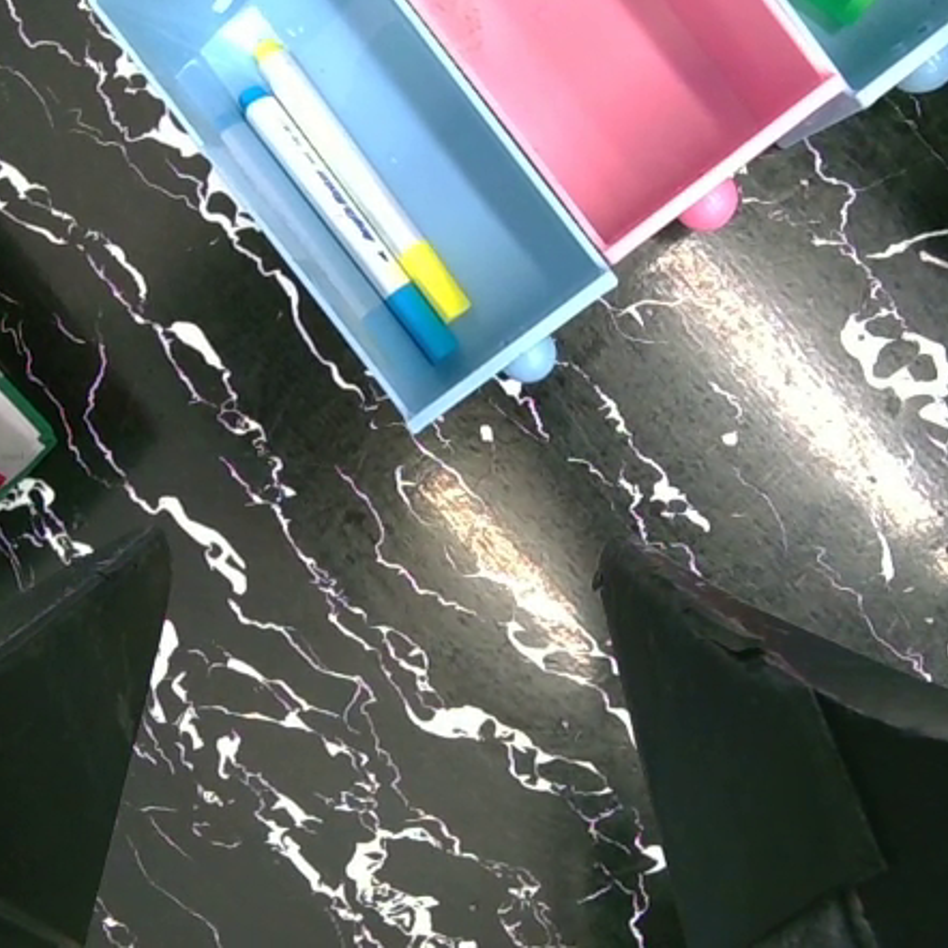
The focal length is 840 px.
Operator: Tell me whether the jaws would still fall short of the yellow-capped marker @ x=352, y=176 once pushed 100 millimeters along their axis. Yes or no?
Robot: yes
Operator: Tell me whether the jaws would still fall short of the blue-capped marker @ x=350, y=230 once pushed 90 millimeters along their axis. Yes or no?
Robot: yes
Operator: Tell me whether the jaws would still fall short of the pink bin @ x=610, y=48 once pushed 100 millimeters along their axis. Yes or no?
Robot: yes
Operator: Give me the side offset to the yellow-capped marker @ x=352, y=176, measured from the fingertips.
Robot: left by 16 millimeters
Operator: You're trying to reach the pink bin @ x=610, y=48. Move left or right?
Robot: right
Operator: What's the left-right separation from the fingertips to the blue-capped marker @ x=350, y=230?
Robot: left by 17 millimeters
